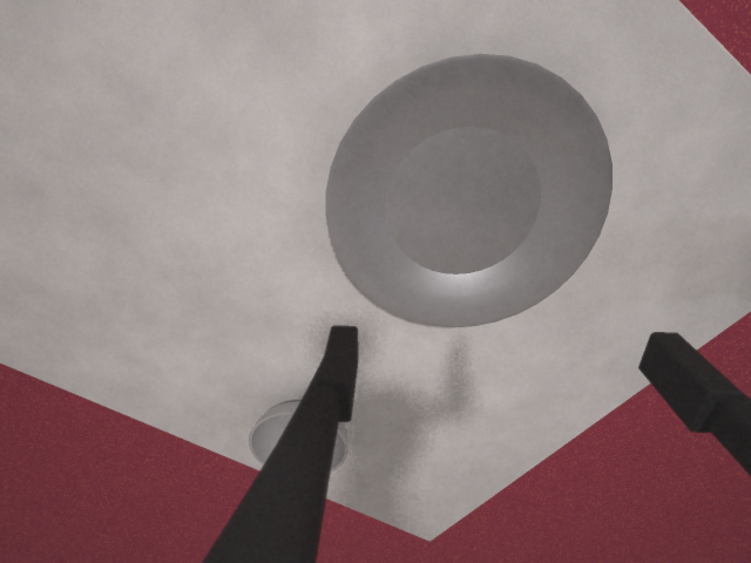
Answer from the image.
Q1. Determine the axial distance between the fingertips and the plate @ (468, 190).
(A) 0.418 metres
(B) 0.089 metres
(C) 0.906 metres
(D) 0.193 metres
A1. D

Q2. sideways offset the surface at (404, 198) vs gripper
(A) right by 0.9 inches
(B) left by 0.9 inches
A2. B

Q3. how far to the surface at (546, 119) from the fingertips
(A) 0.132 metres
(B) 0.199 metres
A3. B

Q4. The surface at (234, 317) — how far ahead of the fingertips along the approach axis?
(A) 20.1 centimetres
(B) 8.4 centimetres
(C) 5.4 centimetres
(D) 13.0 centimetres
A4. A

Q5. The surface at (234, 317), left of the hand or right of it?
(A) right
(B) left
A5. B

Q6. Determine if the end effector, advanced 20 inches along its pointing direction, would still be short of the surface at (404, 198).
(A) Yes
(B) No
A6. B

